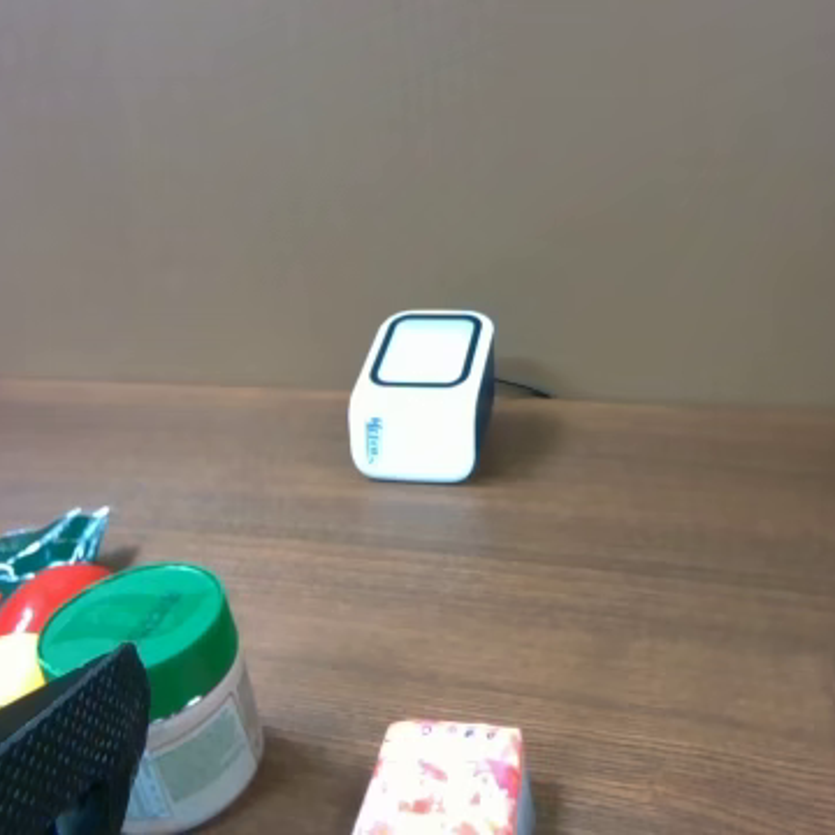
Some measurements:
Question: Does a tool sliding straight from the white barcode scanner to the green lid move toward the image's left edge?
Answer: yes

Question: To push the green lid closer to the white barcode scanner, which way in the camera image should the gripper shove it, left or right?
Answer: right

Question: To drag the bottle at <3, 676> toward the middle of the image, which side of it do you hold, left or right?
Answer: right

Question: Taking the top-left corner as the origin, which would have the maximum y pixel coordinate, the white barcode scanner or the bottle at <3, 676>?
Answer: the bottle

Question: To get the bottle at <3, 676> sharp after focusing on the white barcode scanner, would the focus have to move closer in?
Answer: yes

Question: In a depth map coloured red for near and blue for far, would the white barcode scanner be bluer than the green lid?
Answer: yes

